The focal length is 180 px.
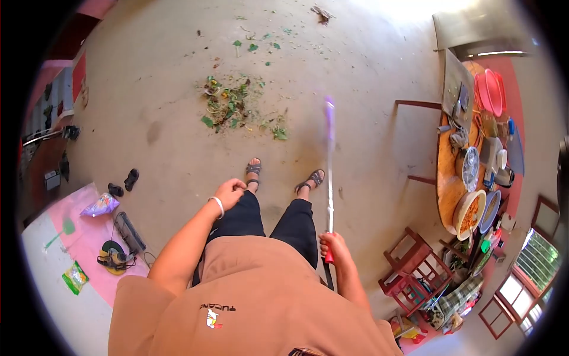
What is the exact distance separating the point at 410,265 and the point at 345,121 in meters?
1.393

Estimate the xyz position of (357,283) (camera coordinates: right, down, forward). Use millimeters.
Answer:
(166, 267, 409)

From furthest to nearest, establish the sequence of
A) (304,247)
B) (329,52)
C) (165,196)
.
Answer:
(165,196), (329,52), (304,247)

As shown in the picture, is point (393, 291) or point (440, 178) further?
point (393, 291)

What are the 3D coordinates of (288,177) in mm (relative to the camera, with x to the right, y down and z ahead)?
(-45, -34, 1236)

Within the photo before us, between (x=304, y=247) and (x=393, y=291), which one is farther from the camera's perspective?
(x=393, y=291)

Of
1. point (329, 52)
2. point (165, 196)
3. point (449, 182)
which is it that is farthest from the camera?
point (165, 196)

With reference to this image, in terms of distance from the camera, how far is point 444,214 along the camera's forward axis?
0.715 metres

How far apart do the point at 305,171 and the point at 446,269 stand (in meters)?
1.552

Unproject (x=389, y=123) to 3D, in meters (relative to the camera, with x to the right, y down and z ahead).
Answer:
(0.719, -0.449, 1.196)

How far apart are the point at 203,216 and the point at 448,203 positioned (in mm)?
1068

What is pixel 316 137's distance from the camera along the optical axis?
1174mm

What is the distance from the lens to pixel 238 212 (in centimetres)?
70.9

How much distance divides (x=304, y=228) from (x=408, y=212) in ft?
4.135

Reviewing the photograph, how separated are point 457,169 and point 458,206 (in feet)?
0.795

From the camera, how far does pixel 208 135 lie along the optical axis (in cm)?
110.8

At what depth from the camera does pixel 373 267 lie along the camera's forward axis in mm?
1557

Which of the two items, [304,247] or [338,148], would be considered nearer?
[304,247]

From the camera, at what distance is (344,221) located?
138.1 cm

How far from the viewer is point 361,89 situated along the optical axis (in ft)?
3.549

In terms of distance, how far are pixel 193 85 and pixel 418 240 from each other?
2171mm

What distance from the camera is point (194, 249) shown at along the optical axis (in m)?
0.328

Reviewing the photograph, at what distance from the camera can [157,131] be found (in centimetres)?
105.0
